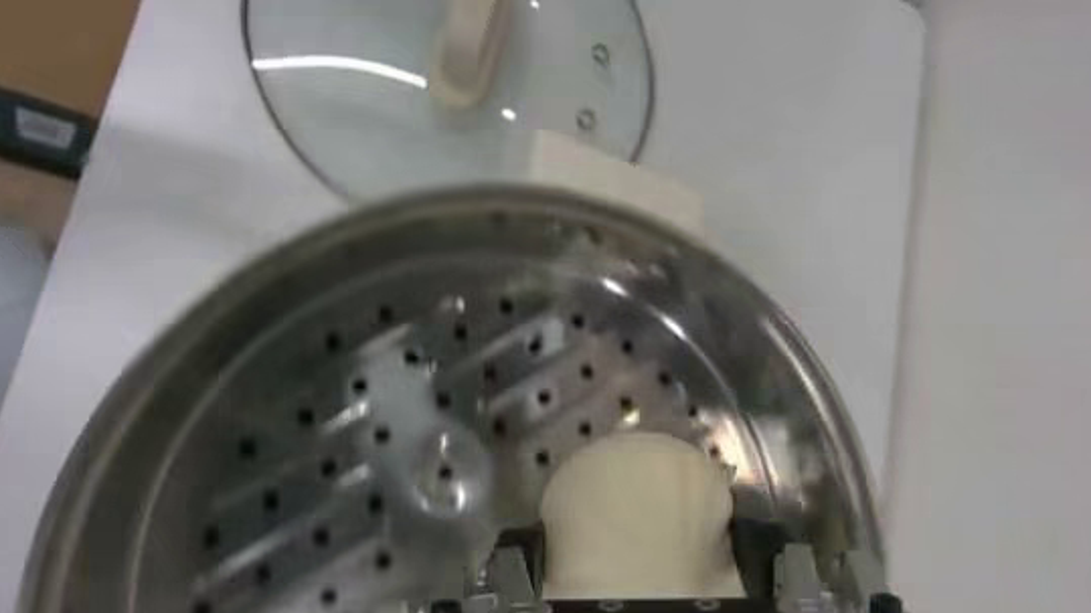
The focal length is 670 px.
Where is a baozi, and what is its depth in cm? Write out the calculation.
Location: (638, 510)
Edges: (541, 518), (731, 513)
Span in the image = √((731 - 541)² + (518 - 513)²) = 190 px
True span ≈ 6.6 cm
Distance from the camera = focal length × true span / span in the image = 670 × 6.6 / 190 = 23.3 cm
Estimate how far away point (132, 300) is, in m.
0.391
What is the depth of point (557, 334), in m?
0.323
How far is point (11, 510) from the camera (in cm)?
36.2
